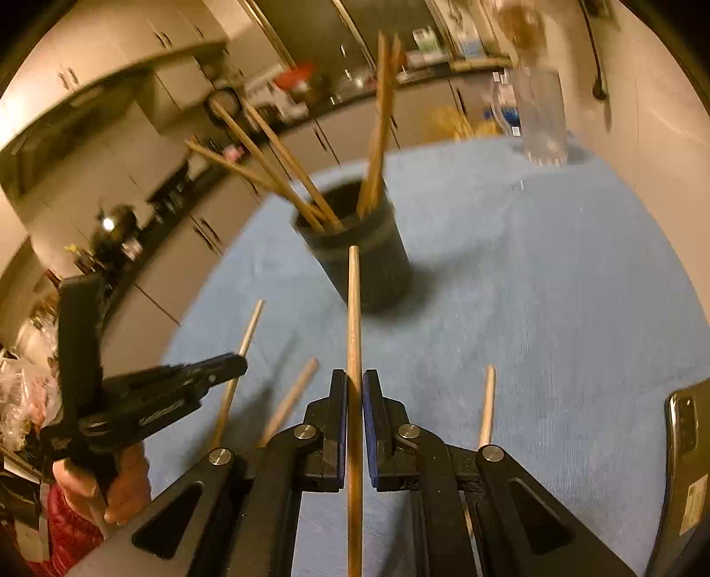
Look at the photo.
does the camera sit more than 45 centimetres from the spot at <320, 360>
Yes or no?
no
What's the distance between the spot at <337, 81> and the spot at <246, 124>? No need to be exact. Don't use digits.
seventy-two centimetres
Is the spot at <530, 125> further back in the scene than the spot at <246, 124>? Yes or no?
no
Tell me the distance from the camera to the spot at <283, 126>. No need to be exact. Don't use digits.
one hundred thirty-three centimetres
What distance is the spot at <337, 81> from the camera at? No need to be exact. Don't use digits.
one hundred forty-one centimetres
